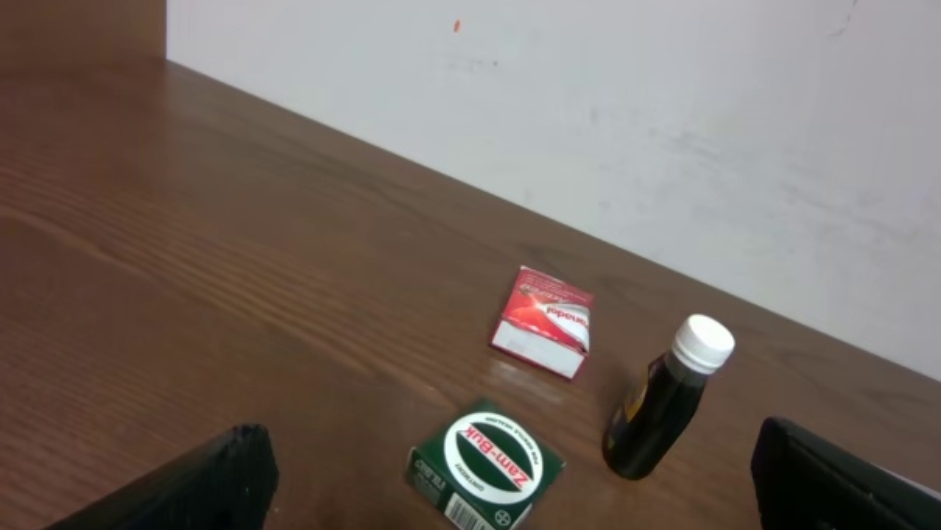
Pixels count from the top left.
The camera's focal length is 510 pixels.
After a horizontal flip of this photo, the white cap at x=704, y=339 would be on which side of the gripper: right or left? left
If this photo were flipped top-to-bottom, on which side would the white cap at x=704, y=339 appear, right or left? right
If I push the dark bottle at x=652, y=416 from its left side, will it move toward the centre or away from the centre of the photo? away from the centre
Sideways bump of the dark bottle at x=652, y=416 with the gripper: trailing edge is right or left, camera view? left
